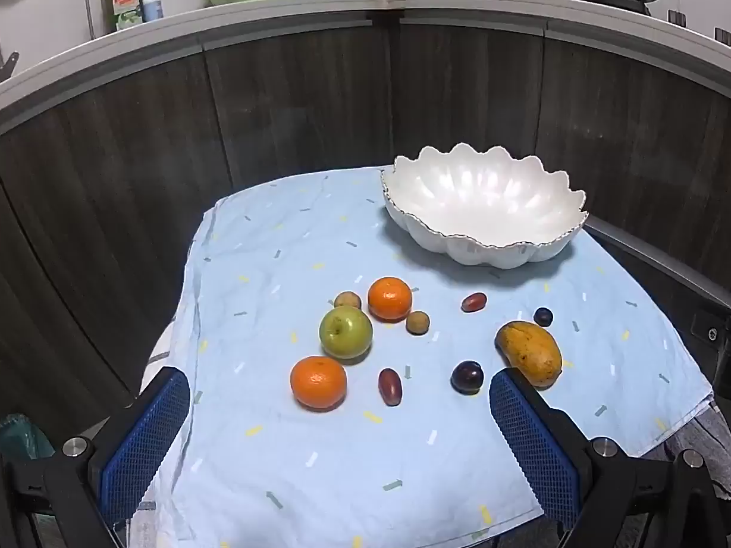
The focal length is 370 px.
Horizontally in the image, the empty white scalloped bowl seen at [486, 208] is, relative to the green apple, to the right.
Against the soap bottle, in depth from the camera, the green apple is closer.
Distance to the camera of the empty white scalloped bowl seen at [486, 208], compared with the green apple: farther.
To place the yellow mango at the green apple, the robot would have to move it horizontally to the left in the image.
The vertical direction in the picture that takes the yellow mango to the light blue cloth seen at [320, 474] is down.
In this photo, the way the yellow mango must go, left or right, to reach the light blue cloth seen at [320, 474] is left.
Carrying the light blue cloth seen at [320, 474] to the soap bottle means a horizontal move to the left in the frame.
